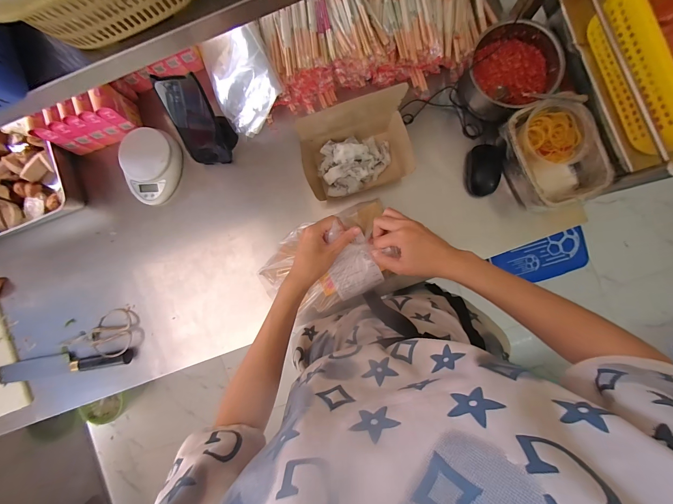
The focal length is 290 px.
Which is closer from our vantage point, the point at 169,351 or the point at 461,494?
the point at 461,494

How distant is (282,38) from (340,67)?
0.117 meters

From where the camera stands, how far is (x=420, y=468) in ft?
0.571

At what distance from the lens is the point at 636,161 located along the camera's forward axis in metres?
0.469

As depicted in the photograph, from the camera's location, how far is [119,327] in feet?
1.988

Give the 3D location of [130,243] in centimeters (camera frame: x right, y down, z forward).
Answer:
(-45.8, -1.9, 63.5)

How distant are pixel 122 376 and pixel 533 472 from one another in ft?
2.368

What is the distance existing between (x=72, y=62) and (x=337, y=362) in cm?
51.7

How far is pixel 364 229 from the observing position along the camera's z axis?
0.470 metres

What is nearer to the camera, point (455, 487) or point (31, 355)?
point (455, 487)

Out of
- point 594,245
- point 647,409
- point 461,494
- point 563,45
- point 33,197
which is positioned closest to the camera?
point 461,494

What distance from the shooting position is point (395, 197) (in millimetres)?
620

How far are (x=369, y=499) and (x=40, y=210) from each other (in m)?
0.816

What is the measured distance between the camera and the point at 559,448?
16.8cm

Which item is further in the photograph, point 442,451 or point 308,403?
point 308,403

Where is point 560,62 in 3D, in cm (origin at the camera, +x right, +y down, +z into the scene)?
(39.5, -33.6, 50.7)

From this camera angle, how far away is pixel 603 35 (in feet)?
1.468

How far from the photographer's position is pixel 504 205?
597 millimetres

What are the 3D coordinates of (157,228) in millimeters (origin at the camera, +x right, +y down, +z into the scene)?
(-383, -50, 612)

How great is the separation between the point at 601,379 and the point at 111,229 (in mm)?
840

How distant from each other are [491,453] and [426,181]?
1.719ft

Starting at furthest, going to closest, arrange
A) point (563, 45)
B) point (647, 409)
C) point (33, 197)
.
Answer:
point (33, 197), point (563, 45), point (647, 409)

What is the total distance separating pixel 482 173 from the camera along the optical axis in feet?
1.827
